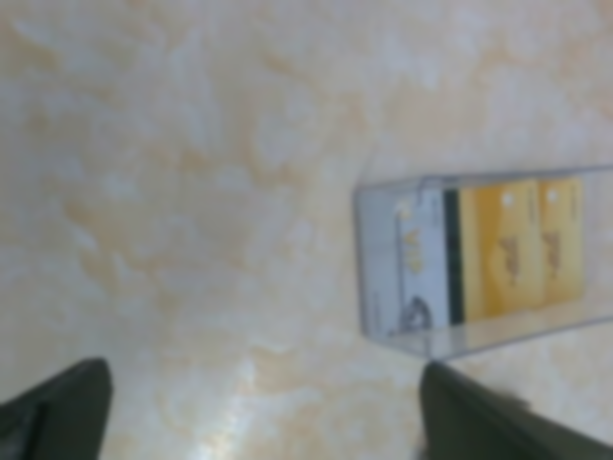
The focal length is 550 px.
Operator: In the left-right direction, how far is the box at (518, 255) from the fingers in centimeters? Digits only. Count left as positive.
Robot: -17.1
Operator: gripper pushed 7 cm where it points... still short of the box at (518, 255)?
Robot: yep
